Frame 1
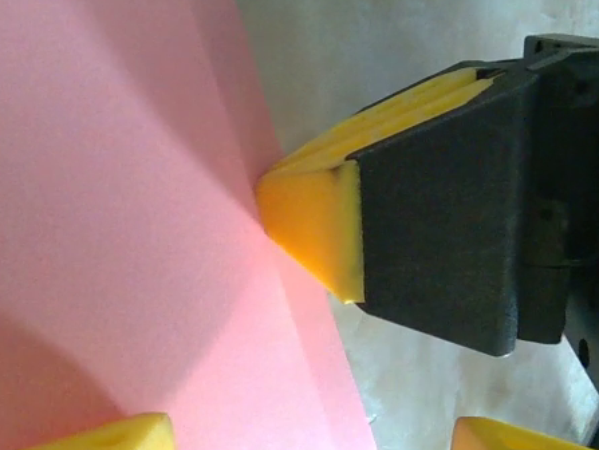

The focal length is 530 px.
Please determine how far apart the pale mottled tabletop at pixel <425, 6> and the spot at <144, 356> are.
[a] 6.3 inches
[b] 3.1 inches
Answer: a
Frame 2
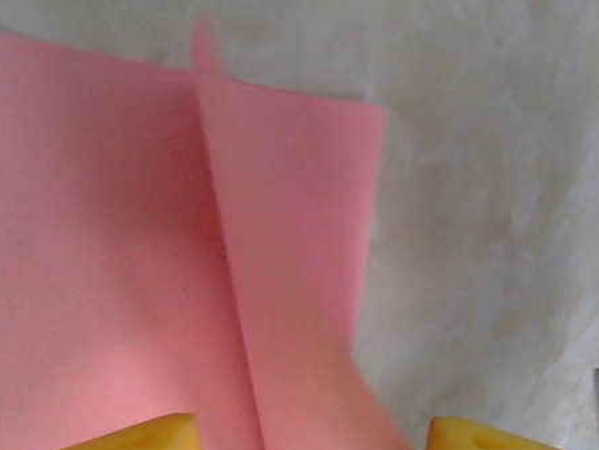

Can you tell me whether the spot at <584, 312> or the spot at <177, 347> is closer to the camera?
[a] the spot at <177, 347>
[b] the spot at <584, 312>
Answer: a
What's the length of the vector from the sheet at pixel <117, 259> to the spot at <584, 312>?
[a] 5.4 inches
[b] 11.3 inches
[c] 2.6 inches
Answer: b
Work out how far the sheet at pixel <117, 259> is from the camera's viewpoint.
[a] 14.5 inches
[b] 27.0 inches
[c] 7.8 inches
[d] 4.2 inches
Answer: d
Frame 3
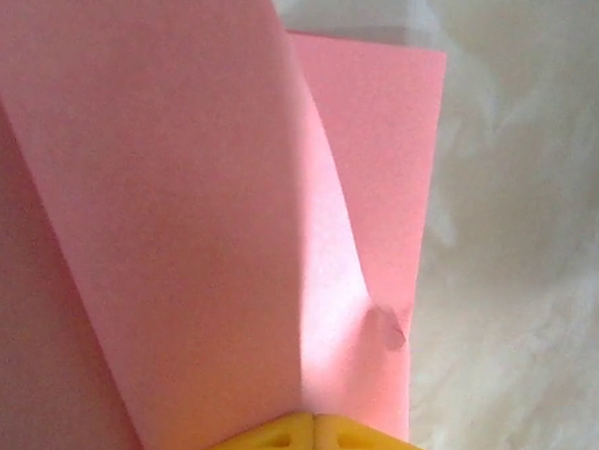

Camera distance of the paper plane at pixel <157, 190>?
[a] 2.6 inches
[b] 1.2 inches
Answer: a
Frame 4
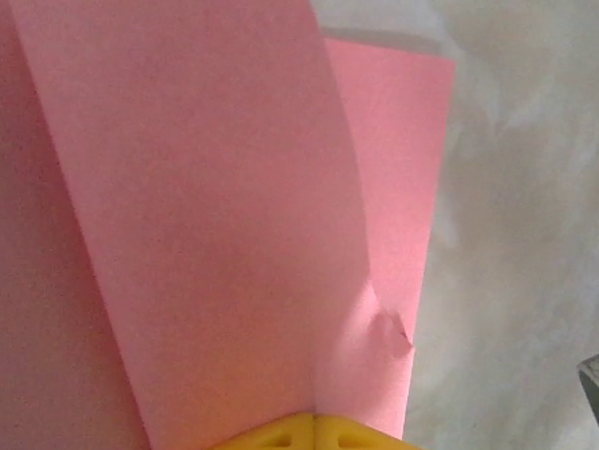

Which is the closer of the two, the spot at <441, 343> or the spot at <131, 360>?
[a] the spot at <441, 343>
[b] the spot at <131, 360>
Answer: b
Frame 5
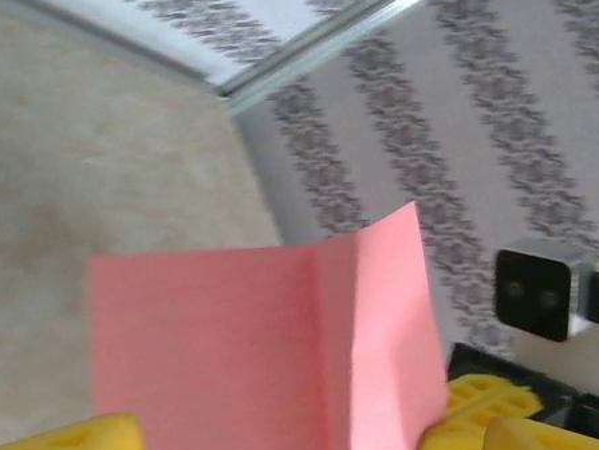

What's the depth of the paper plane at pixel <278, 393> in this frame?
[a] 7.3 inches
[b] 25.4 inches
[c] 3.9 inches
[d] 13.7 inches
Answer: a
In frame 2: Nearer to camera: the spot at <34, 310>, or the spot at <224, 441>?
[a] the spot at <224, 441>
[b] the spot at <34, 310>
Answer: b
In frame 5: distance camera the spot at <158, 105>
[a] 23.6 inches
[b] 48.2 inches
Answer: a
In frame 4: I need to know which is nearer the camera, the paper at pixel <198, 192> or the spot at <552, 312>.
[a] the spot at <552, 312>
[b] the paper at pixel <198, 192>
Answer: b
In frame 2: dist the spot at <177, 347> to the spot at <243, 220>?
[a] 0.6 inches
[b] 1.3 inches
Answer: b
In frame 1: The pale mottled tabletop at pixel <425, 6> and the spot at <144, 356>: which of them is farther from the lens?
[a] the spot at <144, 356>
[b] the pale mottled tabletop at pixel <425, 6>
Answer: b
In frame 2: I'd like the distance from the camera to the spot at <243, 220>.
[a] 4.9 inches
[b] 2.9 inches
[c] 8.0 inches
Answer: a
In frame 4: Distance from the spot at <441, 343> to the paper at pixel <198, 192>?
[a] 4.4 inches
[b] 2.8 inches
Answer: b
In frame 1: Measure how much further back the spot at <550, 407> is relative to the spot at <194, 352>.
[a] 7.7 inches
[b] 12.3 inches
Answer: a
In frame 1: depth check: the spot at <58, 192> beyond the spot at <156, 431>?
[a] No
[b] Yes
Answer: b
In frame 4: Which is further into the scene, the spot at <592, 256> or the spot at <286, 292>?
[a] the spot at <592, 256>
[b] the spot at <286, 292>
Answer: a
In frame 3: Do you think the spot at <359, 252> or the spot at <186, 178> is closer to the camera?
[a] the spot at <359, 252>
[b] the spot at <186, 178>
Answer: b
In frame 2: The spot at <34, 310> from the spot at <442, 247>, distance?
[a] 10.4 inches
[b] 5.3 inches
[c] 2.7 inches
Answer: b
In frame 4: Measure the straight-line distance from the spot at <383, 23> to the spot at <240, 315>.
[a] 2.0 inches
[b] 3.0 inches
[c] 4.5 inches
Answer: a
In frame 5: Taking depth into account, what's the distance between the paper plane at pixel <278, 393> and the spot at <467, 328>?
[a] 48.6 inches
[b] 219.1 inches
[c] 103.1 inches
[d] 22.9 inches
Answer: d
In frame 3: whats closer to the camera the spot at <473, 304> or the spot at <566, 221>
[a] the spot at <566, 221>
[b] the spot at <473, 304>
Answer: b
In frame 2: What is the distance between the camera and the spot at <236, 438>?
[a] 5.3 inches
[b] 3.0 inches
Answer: a
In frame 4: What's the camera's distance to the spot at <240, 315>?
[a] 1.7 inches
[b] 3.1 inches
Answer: b
